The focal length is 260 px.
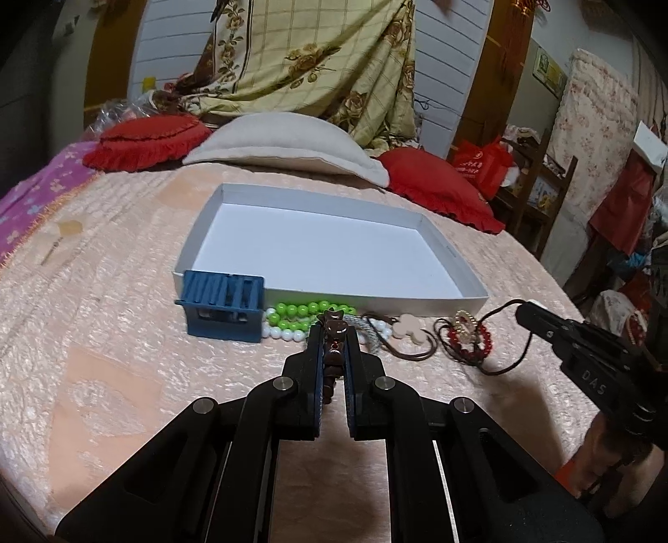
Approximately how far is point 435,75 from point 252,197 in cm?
127.1

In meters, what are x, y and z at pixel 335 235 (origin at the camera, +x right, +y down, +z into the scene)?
(0.007, -0.052, 0.347)

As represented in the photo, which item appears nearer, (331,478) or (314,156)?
(331,478)

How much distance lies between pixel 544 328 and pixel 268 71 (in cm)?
113.5

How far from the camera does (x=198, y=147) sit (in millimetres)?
440

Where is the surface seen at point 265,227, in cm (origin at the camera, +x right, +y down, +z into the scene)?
(-8.5, -6.0, 32.3)

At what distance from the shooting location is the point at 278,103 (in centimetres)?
81.2

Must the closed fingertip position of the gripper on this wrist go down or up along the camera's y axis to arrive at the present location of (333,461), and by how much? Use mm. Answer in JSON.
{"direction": "down", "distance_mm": 85}

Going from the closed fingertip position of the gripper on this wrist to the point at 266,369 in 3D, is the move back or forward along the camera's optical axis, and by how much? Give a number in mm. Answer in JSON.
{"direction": "forward", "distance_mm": 46}

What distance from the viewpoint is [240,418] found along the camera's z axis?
58mm

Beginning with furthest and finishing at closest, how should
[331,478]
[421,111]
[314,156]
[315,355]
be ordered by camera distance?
[421,111] > [314,156] > [331,478] > [315,355]

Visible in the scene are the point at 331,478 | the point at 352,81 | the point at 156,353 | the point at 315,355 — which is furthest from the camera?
the point at 352,81

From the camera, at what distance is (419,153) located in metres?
0.65

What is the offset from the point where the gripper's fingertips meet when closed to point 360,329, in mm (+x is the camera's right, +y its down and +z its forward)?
(25, 12, 84)

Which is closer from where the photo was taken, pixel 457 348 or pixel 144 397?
pixel 144 397

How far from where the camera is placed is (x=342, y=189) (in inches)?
19.74

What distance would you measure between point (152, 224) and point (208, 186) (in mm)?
142

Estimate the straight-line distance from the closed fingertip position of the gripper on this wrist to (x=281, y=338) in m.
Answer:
0.08

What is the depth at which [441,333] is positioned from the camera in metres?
0.25

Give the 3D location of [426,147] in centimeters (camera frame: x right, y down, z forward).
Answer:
(52.6, -69.3, 121.8)

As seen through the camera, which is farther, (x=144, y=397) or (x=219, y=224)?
(x=219, y=224)

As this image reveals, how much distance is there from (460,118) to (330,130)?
1.09 metres

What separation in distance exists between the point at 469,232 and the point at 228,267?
1.657 feet

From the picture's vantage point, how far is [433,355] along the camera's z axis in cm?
22.3

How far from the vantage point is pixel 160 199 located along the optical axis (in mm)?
307

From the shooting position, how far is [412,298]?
237 mm

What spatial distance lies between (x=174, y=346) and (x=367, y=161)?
0.48 meters
